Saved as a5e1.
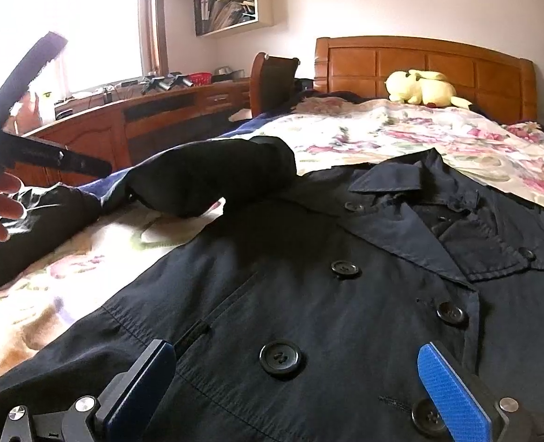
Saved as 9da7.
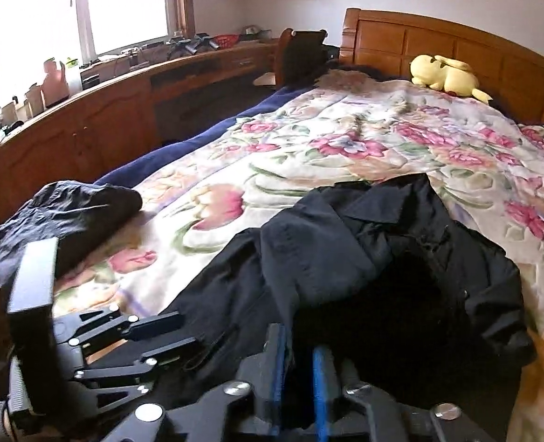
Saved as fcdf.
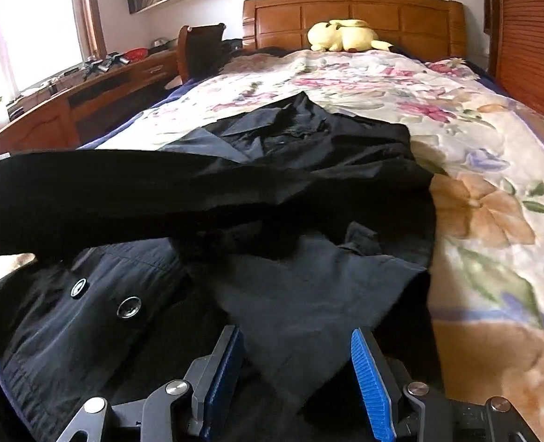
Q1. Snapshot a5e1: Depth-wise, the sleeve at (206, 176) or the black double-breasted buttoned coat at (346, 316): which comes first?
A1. the black double-breasted buttoned coat

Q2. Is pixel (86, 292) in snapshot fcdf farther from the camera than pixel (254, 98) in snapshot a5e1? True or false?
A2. false

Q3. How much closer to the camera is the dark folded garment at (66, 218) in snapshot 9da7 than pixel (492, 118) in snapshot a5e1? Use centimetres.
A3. 76.5 centimetres

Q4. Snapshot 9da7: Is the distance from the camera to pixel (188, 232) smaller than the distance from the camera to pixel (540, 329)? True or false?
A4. false

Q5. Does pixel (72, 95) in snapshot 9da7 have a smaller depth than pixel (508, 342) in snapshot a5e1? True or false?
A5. false

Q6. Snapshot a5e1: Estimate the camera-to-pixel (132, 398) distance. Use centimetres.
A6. 7.4 centimetres

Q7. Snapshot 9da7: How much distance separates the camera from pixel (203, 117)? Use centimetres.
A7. 158.2 centimetres

